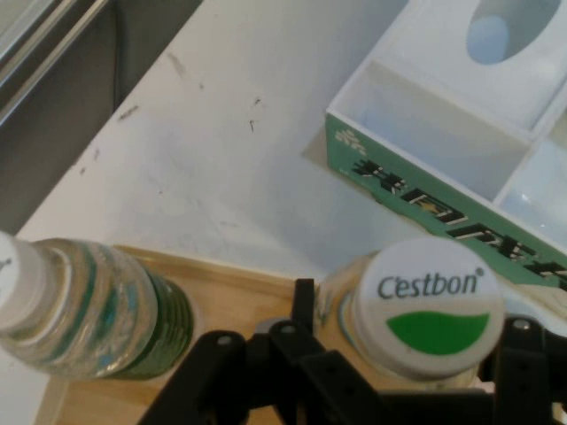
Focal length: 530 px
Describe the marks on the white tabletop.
The white tabletop has a few small dark smudges and scuffs.
Depth estimate for the white box seen at (461, 124), please.
308 mm
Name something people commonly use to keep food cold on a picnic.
a cooler with ice packs
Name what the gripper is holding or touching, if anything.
a bottle with a Cestbon cap
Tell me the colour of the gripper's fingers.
The gripper's fingers are black.
